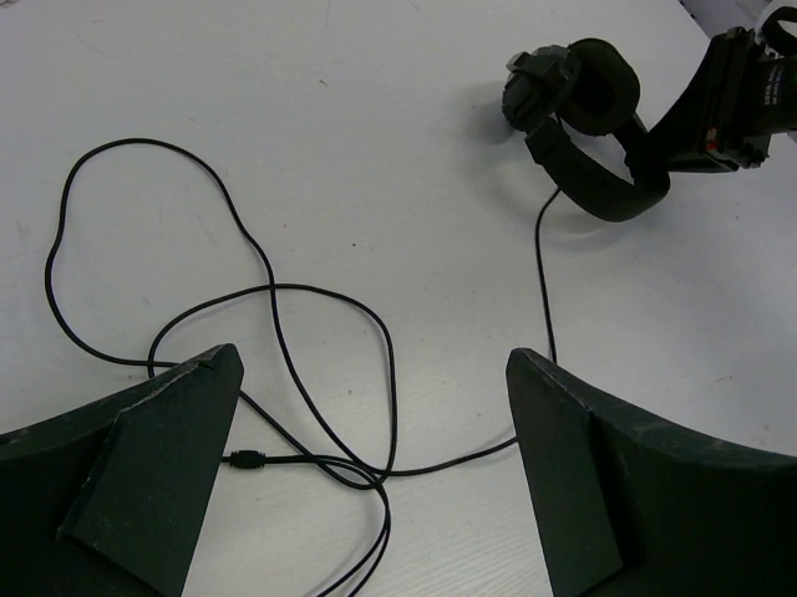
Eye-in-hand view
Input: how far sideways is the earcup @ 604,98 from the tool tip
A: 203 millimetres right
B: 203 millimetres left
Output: A
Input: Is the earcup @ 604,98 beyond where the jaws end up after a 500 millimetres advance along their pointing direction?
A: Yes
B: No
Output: B
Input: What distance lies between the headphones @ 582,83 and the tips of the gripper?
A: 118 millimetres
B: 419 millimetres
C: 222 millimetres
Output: B
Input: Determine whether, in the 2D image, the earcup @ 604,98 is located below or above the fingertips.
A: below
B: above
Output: B
